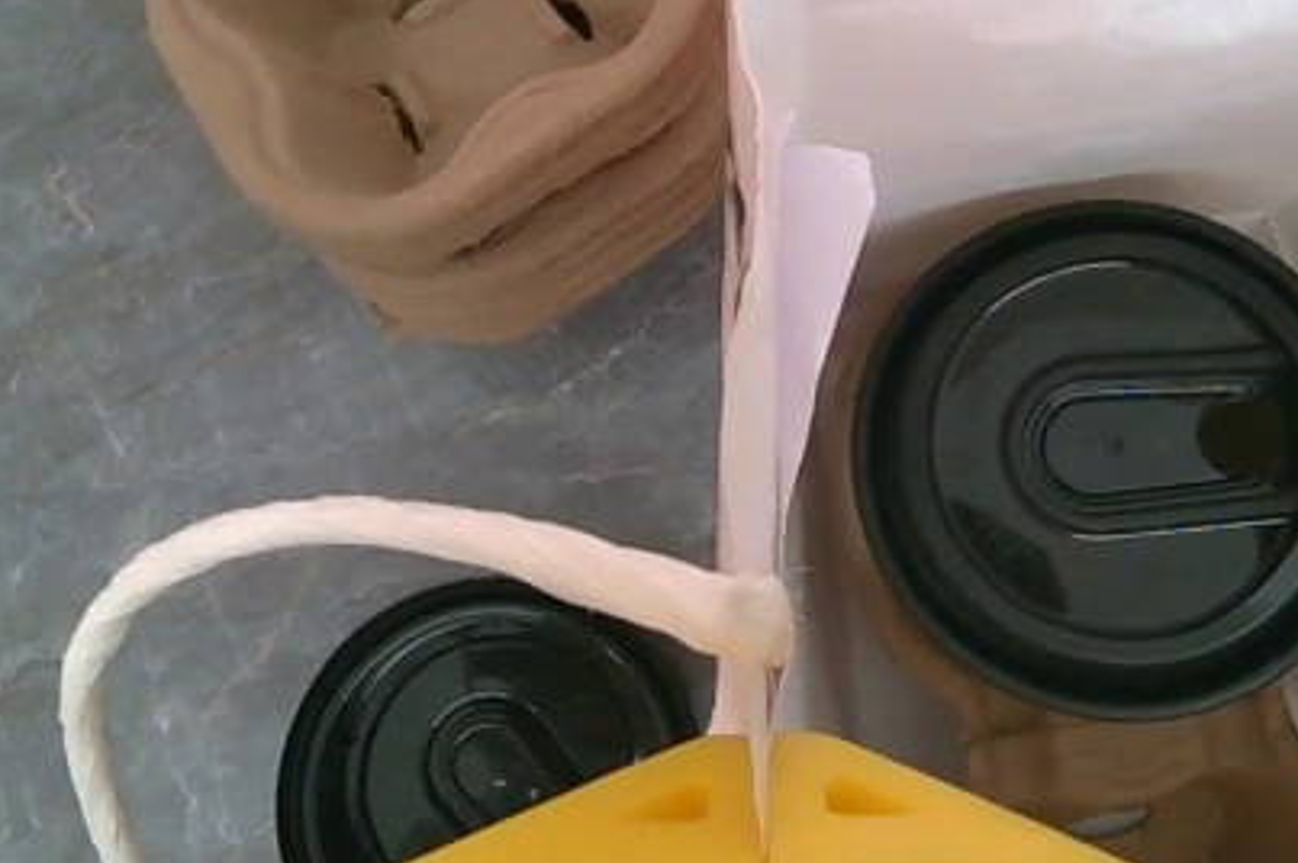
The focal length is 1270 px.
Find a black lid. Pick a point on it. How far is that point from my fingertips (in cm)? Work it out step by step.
Where the fingertips would meet: pixel (763, 800), depth: about 9.4 cm
Black lid: pixel (1125, 442), depth: about 20.2 cm
Ahead = object depth - fingertip depth = 20.2 - 9.4 = 10.8 cm
Right of the fingertips: about 5.9 cm
Down from the fingertips: about -1.7 cm
Straight-line distance = sqrt(ahead^2 + right^2 + down^2) = sqrt(10.8^2 + 5.9^2 + (-1.7)^2) = 12.4 cm
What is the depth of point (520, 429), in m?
0.34
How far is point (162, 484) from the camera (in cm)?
34.6
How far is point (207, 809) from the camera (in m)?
0.33
